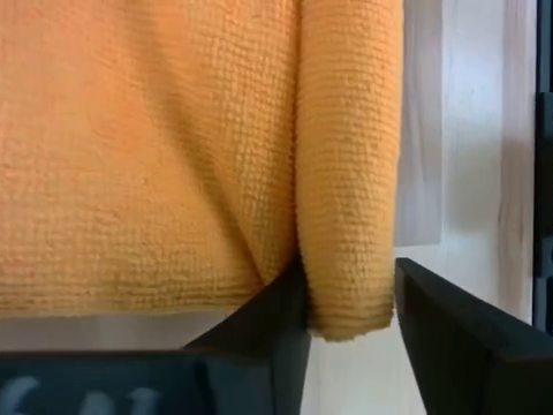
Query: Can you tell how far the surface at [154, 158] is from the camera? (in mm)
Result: 99 mm
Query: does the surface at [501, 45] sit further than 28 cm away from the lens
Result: no
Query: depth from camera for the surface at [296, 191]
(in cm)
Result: 10 cm
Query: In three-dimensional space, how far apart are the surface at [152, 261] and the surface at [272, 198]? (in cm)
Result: 3 cm
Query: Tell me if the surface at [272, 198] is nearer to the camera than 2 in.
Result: no
